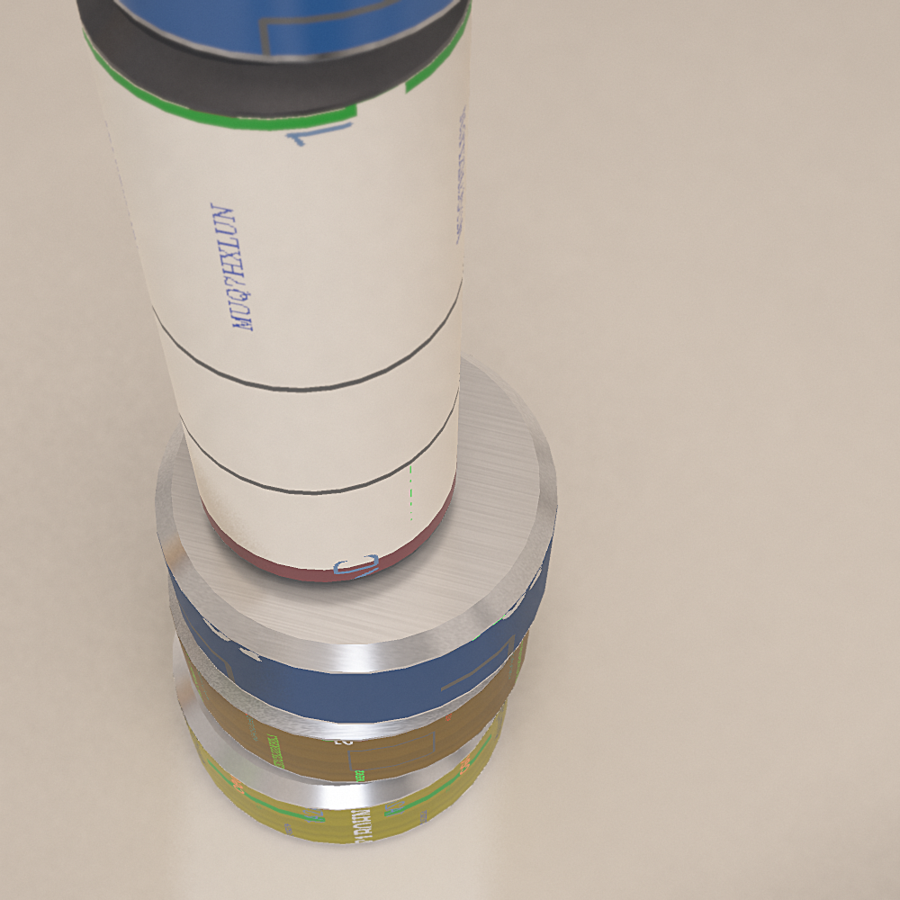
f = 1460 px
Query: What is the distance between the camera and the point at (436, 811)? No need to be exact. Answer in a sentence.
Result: In this image, the depth of the point at (436, 811) is roughly 0.37 meters.
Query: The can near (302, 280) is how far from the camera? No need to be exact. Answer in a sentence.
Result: The z-distance from the camera to the can near (302, 280) is 0.21 meters.
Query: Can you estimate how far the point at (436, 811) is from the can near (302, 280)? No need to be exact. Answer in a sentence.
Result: The can near (302, 280) and the point at (436, 811) are 0.20 meters apart.
